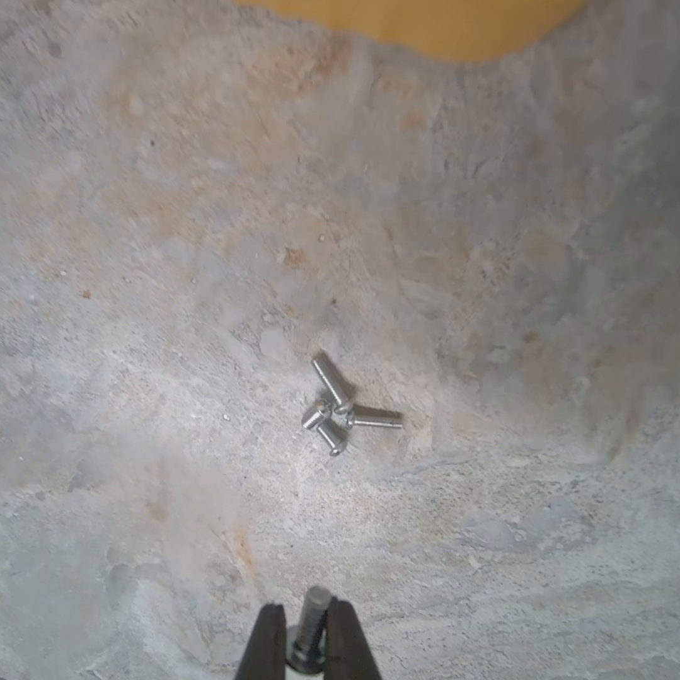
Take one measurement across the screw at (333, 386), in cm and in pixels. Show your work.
Physical span ≈ 2.5 cm
Opposite edges: (318, 353), (346, 413)
Span in pixels = √((346 − 318)² + (413 − 353)²) = 66 px
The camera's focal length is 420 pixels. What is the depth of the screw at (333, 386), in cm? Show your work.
Distance from the camera = focal length × physical span ÷ span in pixels = 420 × 2.5 ÷ 66 = 15.9 cm
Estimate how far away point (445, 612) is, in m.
0.195
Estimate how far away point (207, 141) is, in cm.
16.0
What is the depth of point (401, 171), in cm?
15.3
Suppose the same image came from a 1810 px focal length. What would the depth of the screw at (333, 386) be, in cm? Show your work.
Distance from the camera = focal length × physical span ÷ span in pixels = 1810 × 2.5 ÷ 66 = 68.6 cm
